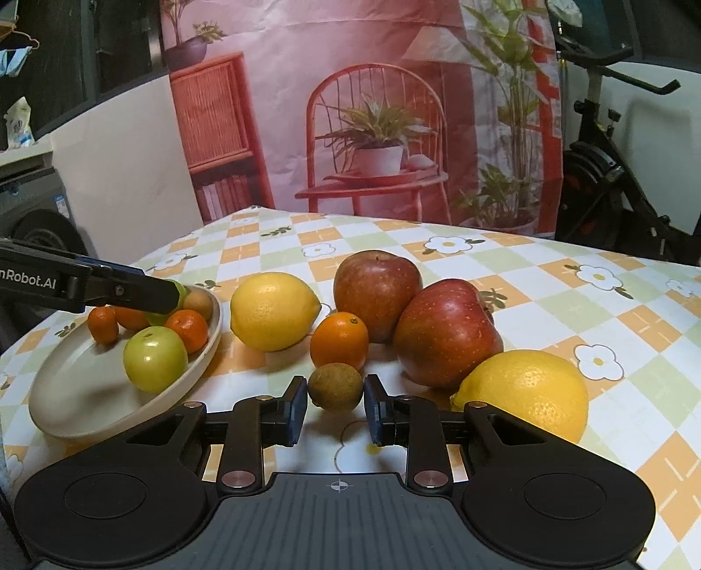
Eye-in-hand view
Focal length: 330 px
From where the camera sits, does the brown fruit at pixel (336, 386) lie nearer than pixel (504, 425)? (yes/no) No
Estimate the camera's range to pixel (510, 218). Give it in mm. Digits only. 1001
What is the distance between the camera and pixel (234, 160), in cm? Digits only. 77.9
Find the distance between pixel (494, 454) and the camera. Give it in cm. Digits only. 6.2
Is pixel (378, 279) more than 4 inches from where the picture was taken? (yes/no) Yes
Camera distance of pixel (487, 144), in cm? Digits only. 86.2
